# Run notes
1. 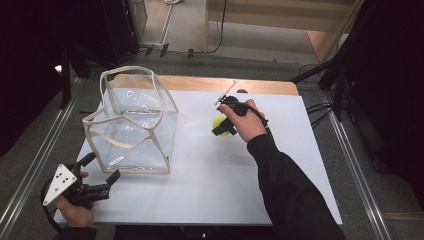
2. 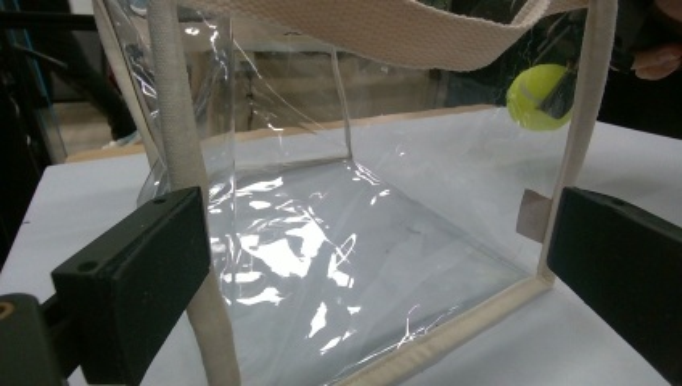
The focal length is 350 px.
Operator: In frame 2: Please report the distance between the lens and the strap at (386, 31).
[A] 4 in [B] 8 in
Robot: [A] 4 in
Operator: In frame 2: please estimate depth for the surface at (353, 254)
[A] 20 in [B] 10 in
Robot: [B] 10 in
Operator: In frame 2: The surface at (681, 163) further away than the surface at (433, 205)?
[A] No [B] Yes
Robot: [B] Yes
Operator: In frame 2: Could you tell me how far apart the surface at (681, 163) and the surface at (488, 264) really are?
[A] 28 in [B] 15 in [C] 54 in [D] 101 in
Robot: [B] 15 in
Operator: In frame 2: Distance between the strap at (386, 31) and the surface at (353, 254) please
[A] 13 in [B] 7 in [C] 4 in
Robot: [B] 7 in
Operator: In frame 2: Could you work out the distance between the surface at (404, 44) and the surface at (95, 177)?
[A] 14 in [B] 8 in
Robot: [A] 14 in
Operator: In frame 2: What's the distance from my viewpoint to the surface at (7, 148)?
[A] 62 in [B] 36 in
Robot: [B] 36 in
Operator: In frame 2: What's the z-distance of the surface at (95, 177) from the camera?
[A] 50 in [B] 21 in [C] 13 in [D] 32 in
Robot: [C] 13 in
